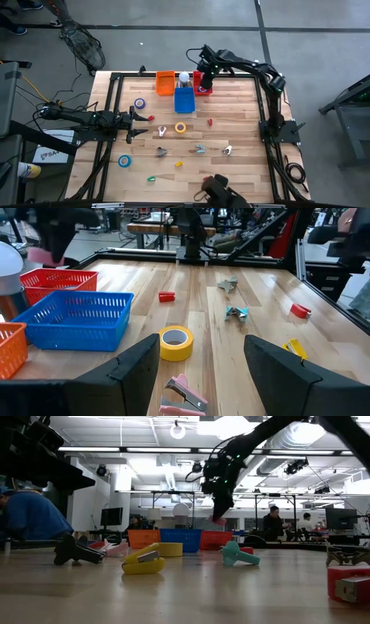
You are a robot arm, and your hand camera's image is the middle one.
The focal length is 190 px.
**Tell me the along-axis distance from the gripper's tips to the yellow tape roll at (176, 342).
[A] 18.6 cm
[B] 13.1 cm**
[A] 18.6 cm

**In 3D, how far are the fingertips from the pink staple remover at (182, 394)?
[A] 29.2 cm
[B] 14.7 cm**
[B] 14.7 cm

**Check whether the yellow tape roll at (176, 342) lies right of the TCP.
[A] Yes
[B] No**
[B] No

